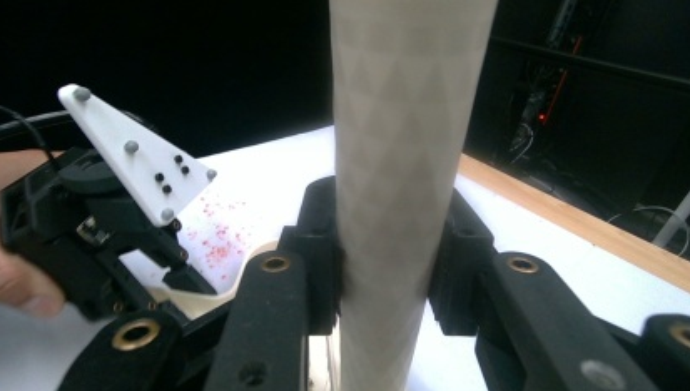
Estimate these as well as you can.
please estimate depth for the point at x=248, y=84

1036 millimeters.

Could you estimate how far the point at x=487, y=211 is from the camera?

425 millimeters.

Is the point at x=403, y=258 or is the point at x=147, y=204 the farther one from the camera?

The point at x=147, y=204.

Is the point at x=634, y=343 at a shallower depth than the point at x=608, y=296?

Yes.

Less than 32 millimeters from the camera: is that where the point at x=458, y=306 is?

No.

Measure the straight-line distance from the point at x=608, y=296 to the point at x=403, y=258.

345 millimeters.

